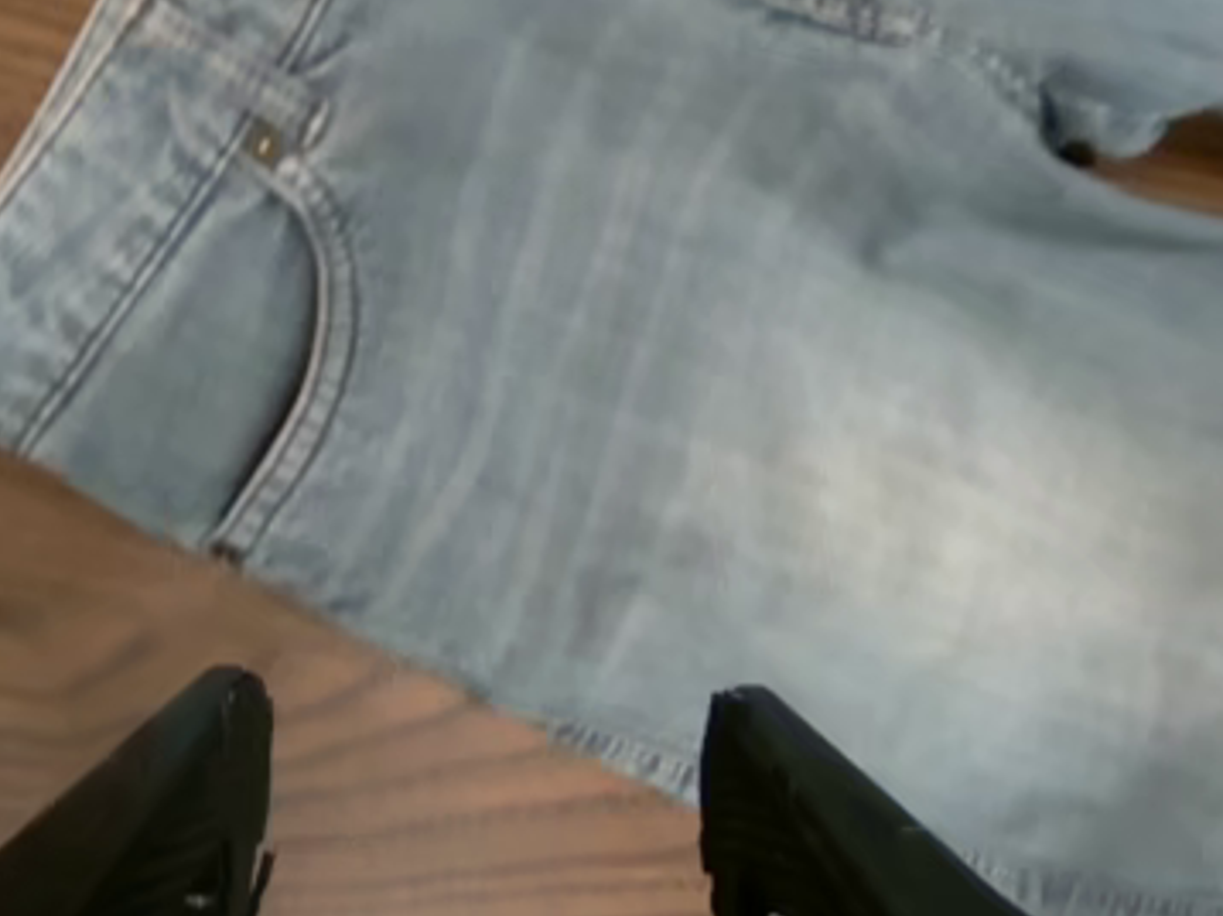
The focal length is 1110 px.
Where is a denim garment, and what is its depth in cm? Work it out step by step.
Location: (541, 278)
Edge pixels: (657, 784), (1040, 66)
Apparent size = sqrt((1040 - 657)**2 + (784 - 66)**2) = 814 px
Real size ~ 25.5 cm
Distance = focal length * real size / apparent size = 1110 * 25.5 / 814 = 34.8 cm
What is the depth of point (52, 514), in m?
0.285
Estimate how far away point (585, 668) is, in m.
0.308
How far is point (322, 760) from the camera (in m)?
0.292
